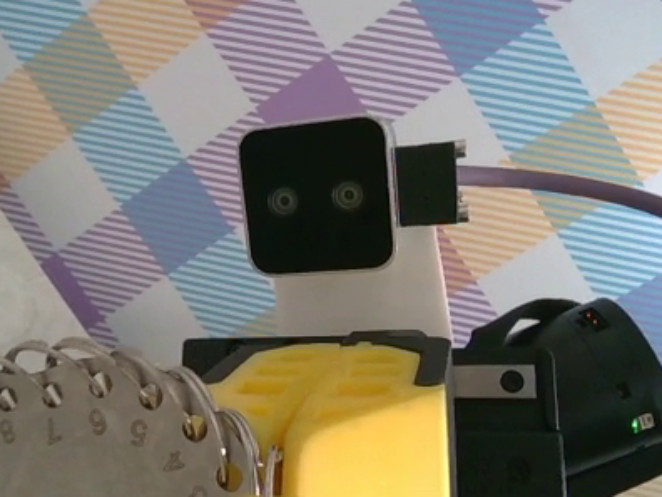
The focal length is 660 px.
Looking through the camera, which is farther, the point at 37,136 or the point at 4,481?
the point at 37,136

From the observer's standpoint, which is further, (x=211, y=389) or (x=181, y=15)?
(x=181, y=15)

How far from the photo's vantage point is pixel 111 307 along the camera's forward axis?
2.269ft

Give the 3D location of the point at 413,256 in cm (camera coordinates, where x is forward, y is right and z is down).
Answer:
(18.9, 2.3, 0.3)

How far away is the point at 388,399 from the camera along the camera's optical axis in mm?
113

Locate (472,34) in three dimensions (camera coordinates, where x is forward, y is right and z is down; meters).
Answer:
(0.634, 0.129, -0.198)

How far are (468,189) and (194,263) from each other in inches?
11.25

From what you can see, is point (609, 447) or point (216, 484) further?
point (609, 447)

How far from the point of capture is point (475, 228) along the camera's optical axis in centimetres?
66.1

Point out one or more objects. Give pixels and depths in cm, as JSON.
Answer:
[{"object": "flat silvery plate", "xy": [59, 467], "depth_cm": 10.5}]

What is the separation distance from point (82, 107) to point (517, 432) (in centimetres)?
60.9

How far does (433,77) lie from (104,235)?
1.211ft

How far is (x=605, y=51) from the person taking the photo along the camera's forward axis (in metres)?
0.630

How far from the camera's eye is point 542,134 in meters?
0.645

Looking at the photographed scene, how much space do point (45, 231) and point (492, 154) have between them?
1.529 feet

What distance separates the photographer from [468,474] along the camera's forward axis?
6.57 inches

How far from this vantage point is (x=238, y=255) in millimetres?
677

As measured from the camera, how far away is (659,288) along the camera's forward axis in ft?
2.170
